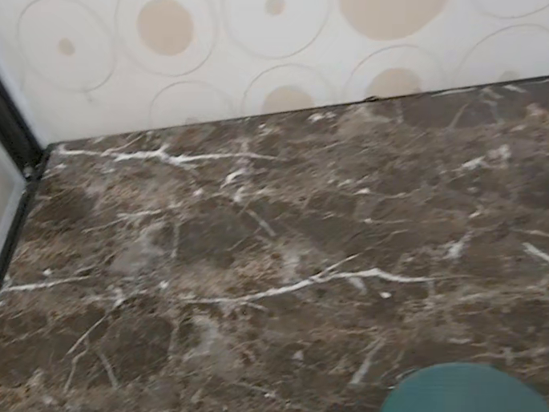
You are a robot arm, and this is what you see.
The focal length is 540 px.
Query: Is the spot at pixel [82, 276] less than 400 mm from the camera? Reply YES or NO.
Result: NO
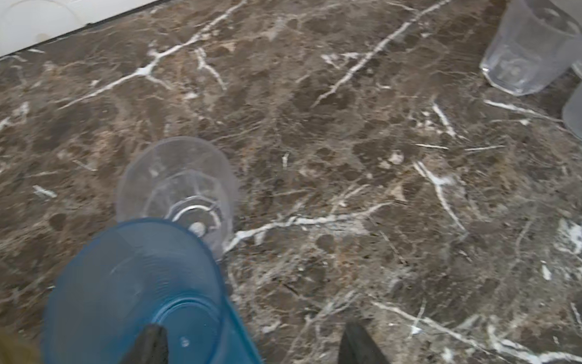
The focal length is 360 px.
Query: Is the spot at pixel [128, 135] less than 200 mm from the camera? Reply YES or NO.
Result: NO
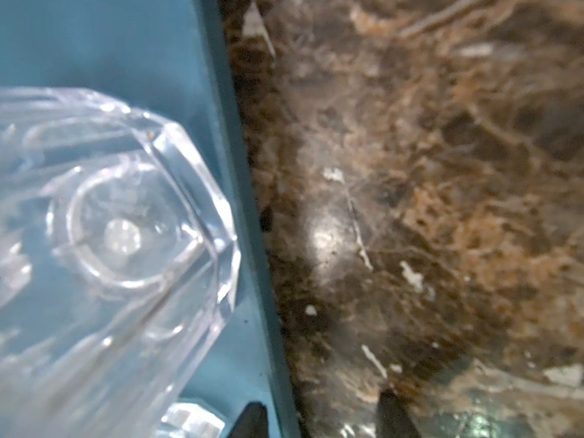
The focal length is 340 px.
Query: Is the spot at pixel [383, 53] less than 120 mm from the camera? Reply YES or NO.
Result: YES
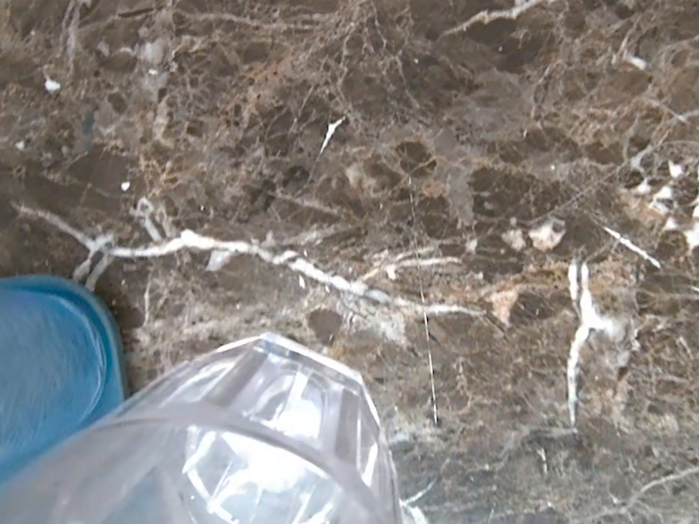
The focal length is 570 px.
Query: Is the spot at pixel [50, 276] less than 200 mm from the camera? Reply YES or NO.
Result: NO
